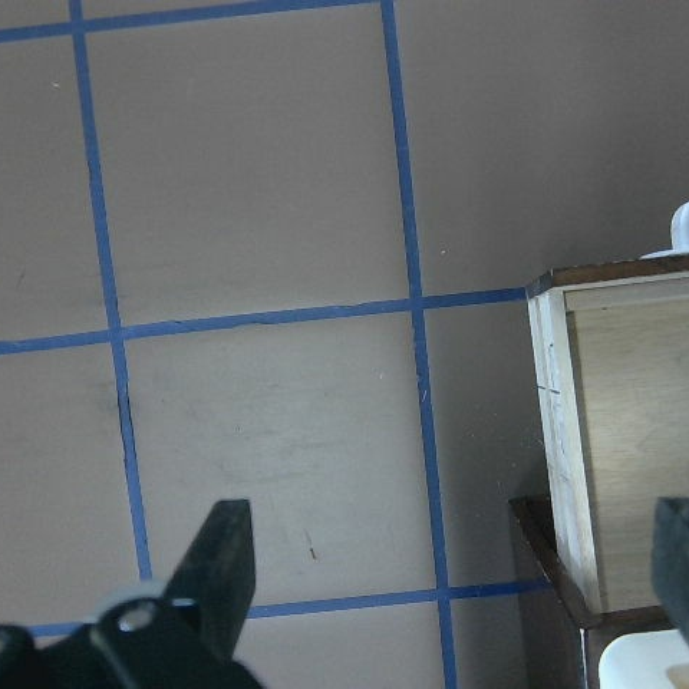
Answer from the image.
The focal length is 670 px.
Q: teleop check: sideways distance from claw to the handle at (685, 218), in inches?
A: To line the gripper up with the handle at (685, 218), it needs to move 5.5 in right.
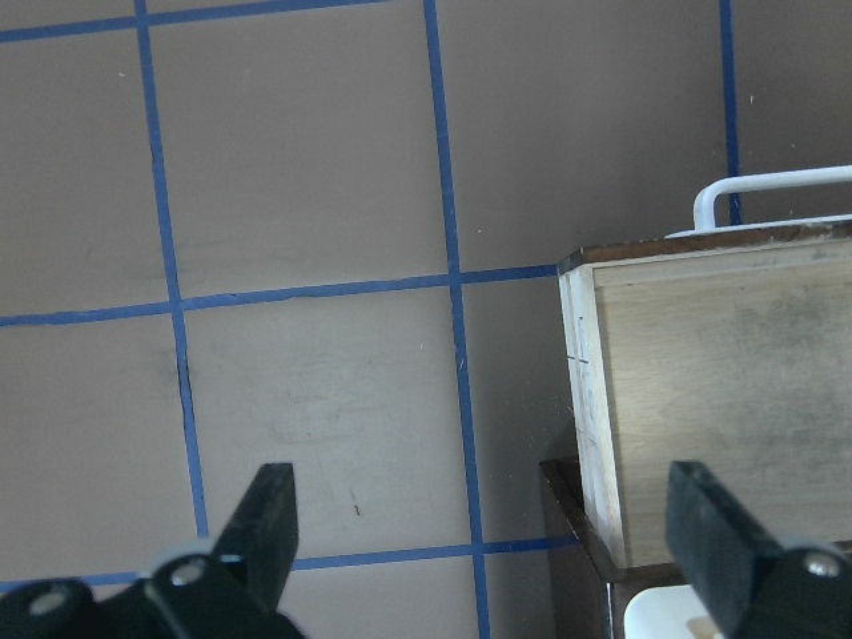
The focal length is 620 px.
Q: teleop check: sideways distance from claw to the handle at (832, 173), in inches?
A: To line the gripper up with the handle at (832, 173), it needs to move 8.7 in right.
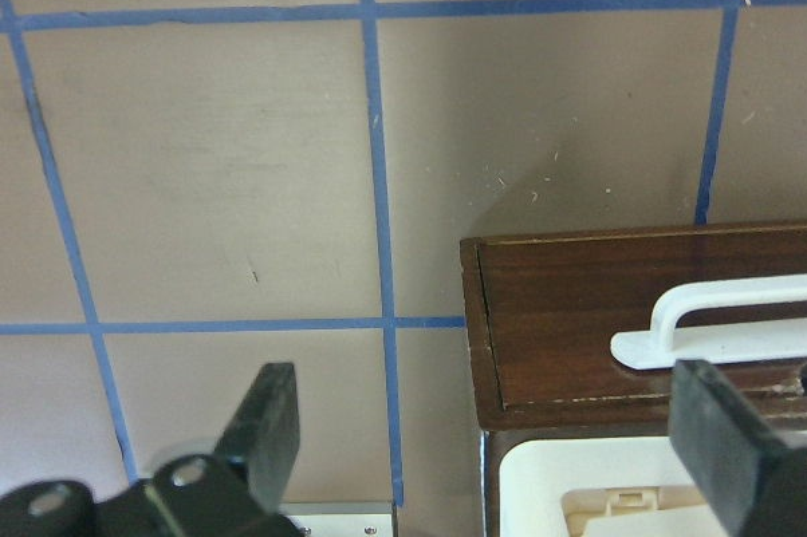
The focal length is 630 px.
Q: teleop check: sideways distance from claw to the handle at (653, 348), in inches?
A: To line the gripper up with the handle at (653, 348), it needs to move 3.6 in right.
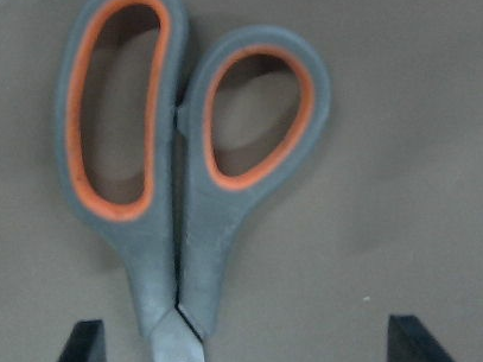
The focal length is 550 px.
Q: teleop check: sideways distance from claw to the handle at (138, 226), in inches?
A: To line the gripper up with the handle at (138, 226), it needs to move 1.2 in left.
